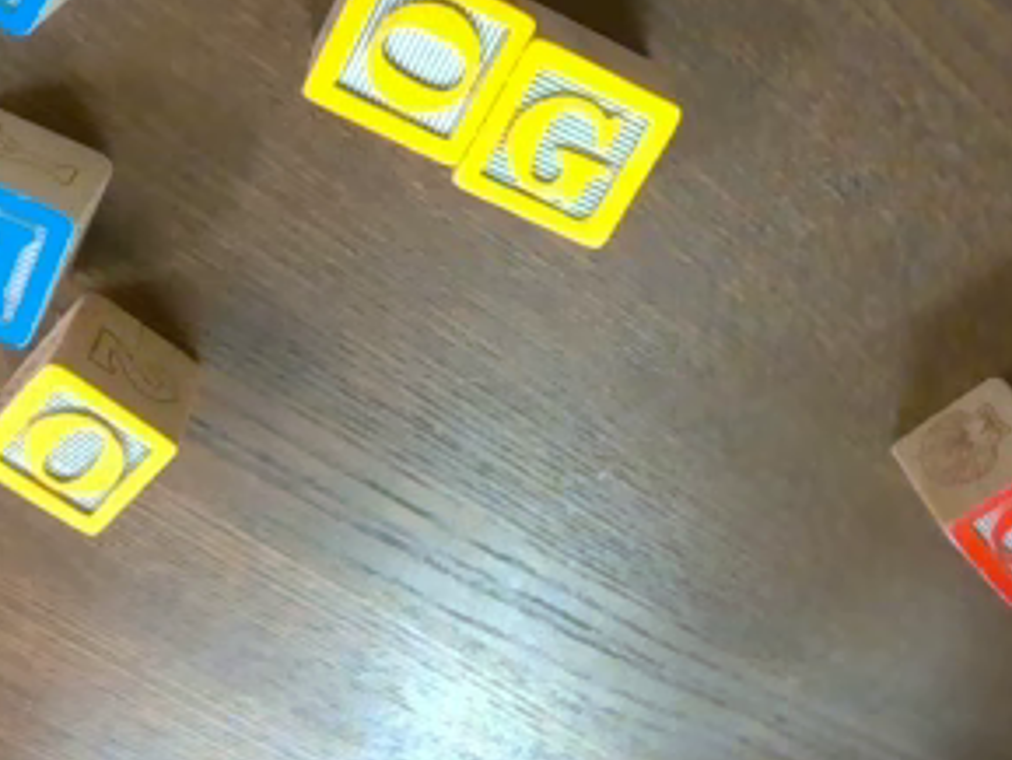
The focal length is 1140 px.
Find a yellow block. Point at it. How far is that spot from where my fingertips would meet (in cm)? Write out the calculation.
Where the fingertips would meet: at (440, 629), depth ≈ 9.5 cm
Yellow block: at (572, 138), depth ≈ 20.1 cm
Ahead = object depth - fingertip depth = 20.1 - 9.5 = 10.6 cm
Right of the fingertips ≈ 2.2 cm
Down from the fingertips ≈ -4.9 cm
Distance = √(ahead² + right² + down²) = √(10.6² + 2.2² + (-4.9)²) = 11.9 cm
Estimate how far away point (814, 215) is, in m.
0.241
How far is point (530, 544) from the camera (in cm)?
27.2
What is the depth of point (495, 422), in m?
0.258
